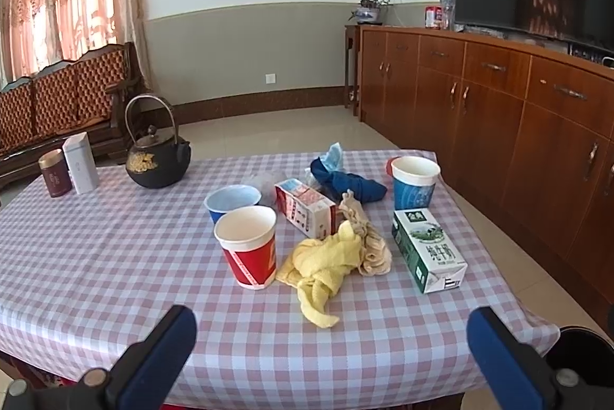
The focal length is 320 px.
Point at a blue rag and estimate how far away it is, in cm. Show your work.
Location: (368, 191)
Edges: (311, 169), (381, 198)
Apparent size = sqrt((381 - 311)**2 + (198 - 169)**2) = 76 px
True size ~ 12.8 cm
Depth = focal length * true size / apparent size = 320 * 12.8 / 76 = 53.9 cm
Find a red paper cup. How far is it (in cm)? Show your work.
Location: (245, 231)
Edges: (245, 207), (245, 287)
Apparent size = 287 - 207 = 80 px
True size ~ 9.6 cm
Depth = focal length * true size / apparent size = 320 * 9.6 / 80 = 38.4 cm
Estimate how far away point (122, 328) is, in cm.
31.0
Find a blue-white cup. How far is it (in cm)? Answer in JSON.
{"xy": [415, 175], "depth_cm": 44.2}
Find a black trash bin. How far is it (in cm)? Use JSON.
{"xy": [581, 350], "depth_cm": 52.3}
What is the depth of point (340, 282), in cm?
36.7
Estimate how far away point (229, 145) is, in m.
2.10
